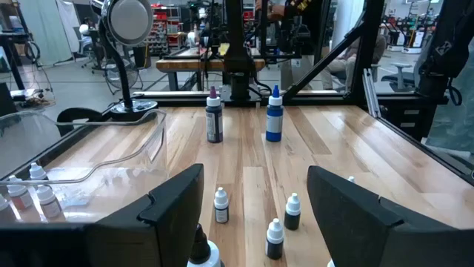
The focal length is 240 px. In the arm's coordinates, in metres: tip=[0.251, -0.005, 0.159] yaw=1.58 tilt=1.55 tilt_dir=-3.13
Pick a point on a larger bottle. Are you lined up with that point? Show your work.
Larger bottle: pixel (201, 253)
Going straight down, the gripper lands: below the image
Offset right in the image ≈ -0.040 m
Offset up in the image ≈ 0.036 m
Image right, in the arm's axes = (cos(yaw), sin(yaw)) = (cos(1.58), sin(1.58)) = (-0.009, 1.000)
Image up, in the arm's axes = (-sin(yaw), cos(yaw)) = (-1.000, -0.009)
Move = offset right * image right + offset up * image up = -0.040 * (-0.009, 1.000) + 0.036 * (-1.000, -0.009) = (-0.036, -0.040) m
Goal = tip + move = (0.251, -0.005) + (-0.036, -0.040) = (0.215, -0.045) m
Distance to move = sqrt((-0.036)^2 + (-0.040)^2) = 0.054 m
Lined up (within 0.02 m)? 0.054 >= 0.02, so no
